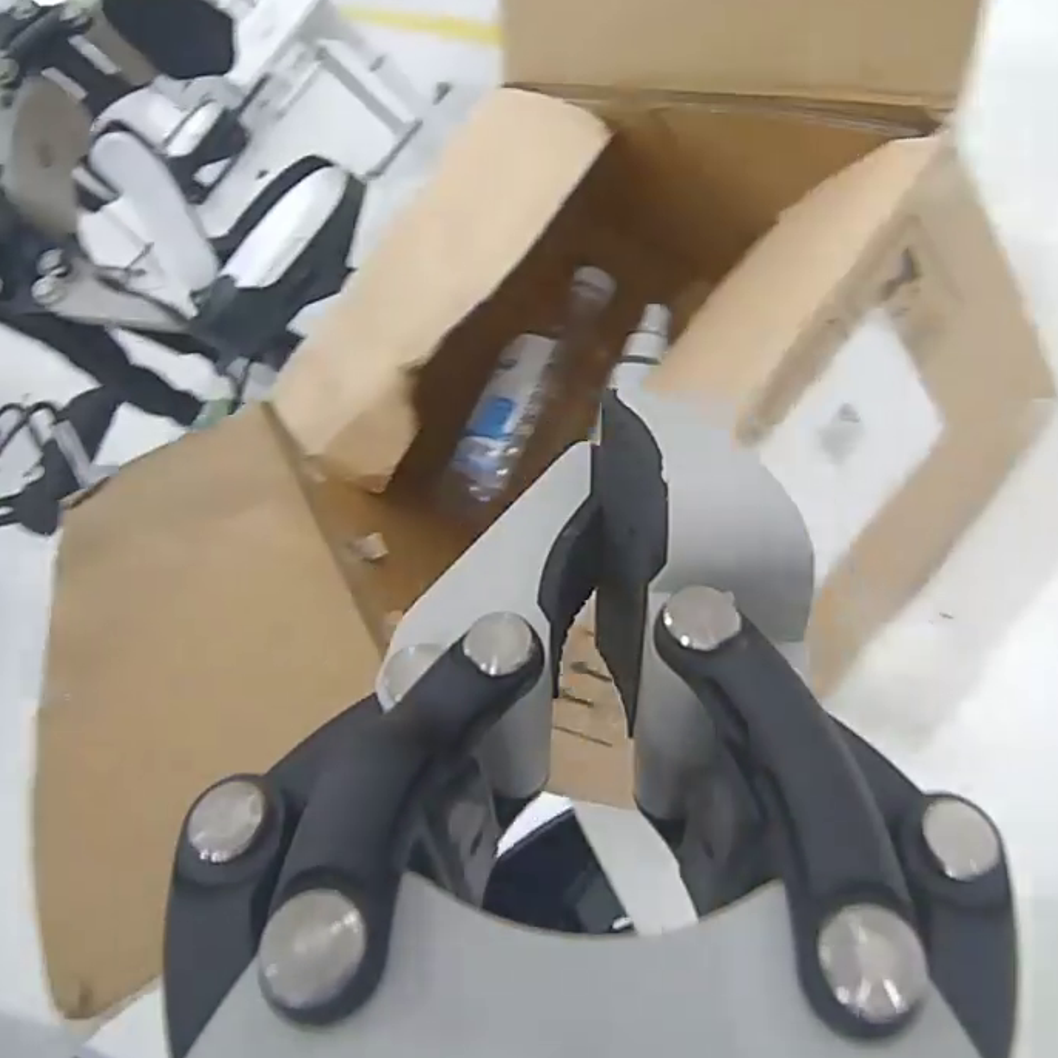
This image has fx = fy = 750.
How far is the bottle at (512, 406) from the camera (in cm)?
45.6
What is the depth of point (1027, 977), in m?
0.229
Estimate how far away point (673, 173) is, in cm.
36.3
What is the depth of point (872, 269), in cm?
20.8
